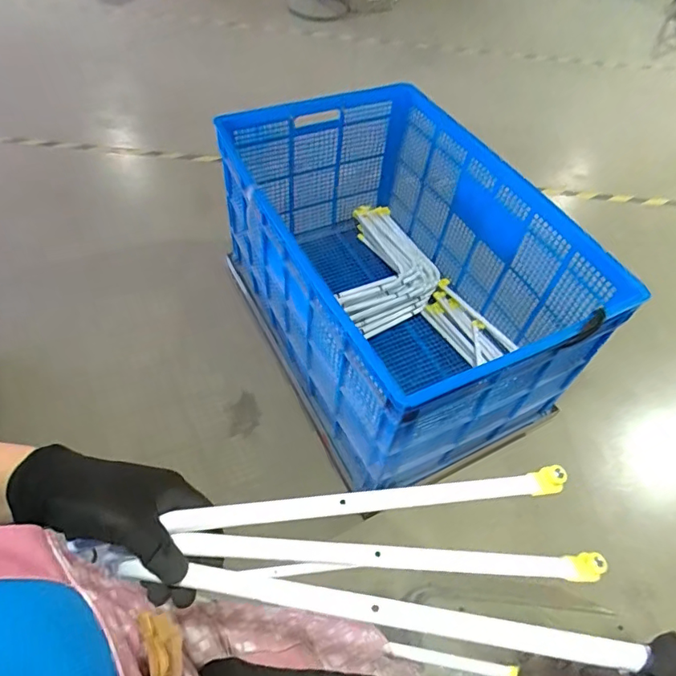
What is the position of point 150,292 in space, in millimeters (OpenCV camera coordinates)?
(-774, -187, 2043)

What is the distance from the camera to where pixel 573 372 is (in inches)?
51.65

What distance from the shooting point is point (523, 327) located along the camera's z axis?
151.5cm

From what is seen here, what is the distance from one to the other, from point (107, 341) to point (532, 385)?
1622 millimetres

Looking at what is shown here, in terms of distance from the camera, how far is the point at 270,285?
59.83 inches

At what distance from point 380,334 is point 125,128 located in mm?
1849

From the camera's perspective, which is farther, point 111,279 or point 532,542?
point 111,279

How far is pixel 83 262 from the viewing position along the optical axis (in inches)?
80.10

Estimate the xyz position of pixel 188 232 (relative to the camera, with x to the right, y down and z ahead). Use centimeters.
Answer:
(-64.0, -45.1, 211.3)

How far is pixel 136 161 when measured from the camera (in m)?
2.387

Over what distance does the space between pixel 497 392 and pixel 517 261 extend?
0.530 m

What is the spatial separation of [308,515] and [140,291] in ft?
6.115

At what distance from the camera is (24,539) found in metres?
0.227

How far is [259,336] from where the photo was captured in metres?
1.871

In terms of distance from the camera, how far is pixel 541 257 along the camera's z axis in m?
1.387

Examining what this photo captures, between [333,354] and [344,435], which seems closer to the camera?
[333,354]

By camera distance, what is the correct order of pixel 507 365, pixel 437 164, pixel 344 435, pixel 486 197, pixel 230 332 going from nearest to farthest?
pixel 507 365 → pixel 344 435 → pixel 486 197 → pixel 437 164 → pixel 230 332

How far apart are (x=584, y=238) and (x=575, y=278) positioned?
12.2 centimetres

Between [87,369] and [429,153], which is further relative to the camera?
[87,369]

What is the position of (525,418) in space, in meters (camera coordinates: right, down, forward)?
(0.563, 0.242, 1.486)

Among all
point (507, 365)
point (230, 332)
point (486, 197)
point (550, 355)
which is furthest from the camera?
point (230, 332)

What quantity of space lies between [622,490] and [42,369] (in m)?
2.120

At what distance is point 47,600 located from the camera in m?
0.205
